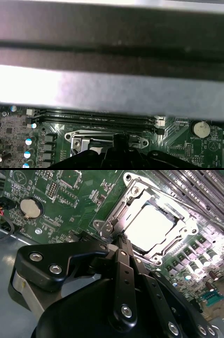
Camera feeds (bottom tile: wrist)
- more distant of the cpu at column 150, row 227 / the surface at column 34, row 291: cpu at column 150, row 227
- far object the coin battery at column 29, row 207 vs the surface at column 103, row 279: coin battery at column 29, row 207
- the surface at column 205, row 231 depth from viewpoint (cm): 15.7
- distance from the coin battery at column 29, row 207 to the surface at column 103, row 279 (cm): 11.3
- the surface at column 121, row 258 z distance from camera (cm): 11.2
